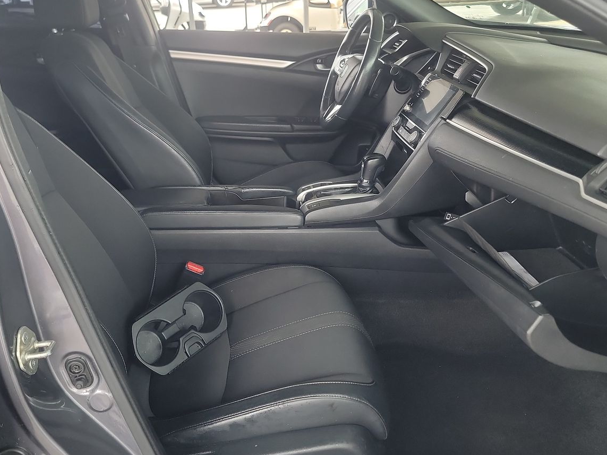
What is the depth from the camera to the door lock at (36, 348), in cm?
67.1
